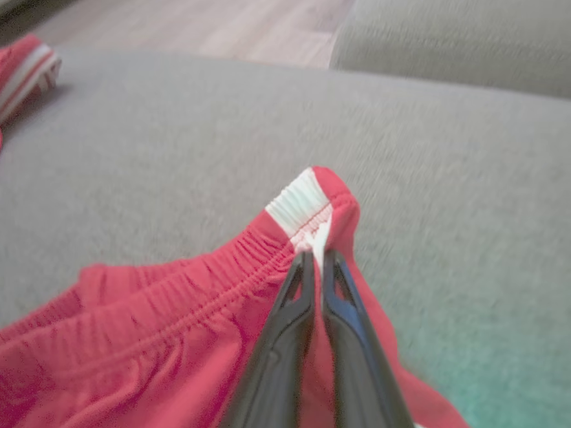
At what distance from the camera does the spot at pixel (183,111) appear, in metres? 0.248 metres.
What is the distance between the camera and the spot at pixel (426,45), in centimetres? 32.9 centimetres.
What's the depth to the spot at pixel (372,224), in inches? 5.6 inches.
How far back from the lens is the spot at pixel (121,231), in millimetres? 176 millimetres.
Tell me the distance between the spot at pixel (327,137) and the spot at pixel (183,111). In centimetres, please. 11.8 centimetres.
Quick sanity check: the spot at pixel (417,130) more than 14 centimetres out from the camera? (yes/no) Yes.
